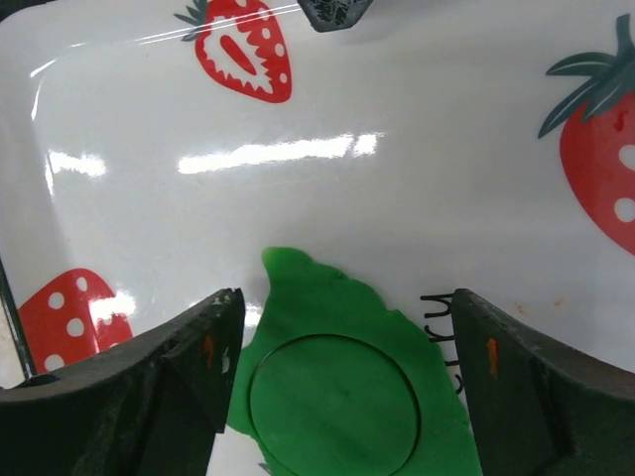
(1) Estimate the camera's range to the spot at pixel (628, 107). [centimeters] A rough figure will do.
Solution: 12 cm
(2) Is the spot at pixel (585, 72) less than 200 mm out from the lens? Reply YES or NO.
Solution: YES
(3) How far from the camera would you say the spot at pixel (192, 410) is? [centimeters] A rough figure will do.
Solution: 11 cm
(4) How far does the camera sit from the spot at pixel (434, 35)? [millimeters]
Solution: 134 mm
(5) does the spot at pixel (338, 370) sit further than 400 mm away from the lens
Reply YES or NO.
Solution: NO
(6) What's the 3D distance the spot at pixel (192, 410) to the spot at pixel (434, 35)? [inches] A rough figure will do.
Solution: 5 in
